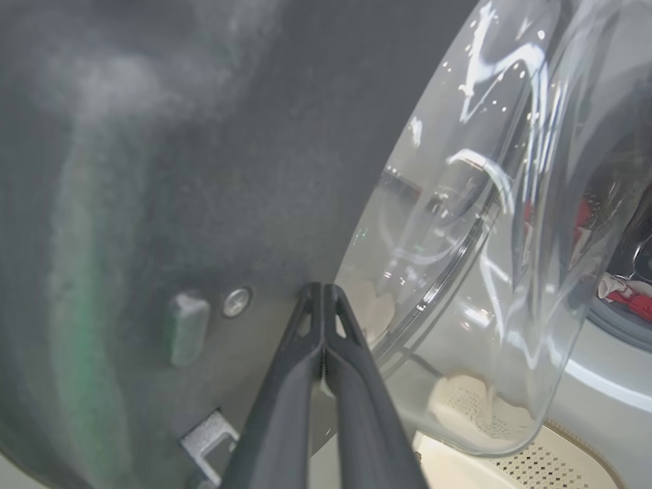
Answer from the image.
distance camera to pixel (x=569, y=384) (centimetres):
40.2
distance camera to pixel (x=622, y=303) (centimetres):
35.7
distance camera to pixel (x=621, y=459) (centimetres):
39.8
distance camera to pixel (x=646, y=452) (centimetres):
37.3
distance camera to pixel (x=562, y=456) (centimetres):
41.0
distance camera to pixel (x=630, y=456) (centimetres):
38.8
